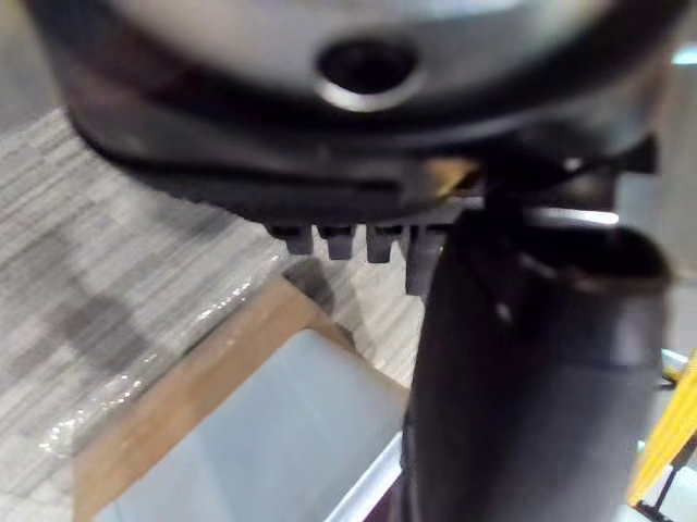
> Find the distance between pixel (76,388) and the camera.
The camera is 64 cm from pixel (76,388).
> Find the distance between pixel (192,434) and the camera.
The camera is 55 cm from pixel (192,434).
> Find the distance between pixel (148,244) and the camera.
The camera is 61 cm from pixel (148,244).
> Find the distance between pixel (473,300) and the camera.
The camera is 5 cm from pixel (473,300).
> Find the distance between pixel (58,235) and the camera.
The camera is 52 cm from pixel (58,235).
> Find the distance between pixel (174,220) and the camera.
The camera is 62 cm from pixel (174,220).
